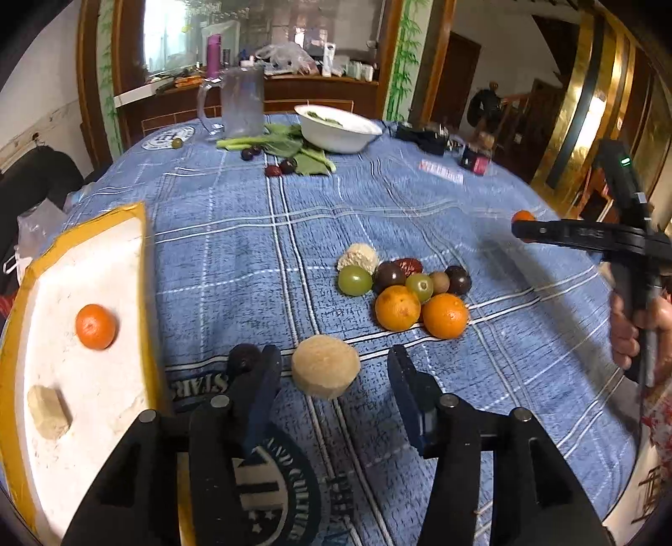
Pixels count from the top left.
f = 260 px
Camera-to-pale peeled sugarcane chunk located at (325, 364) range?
Roughly 12.5 centimeters.
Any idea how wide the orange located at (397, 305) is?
Roughly 3.2 centimeters.
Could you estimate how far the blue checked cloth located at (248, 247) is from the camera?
Roughly 22.6 centimeters.
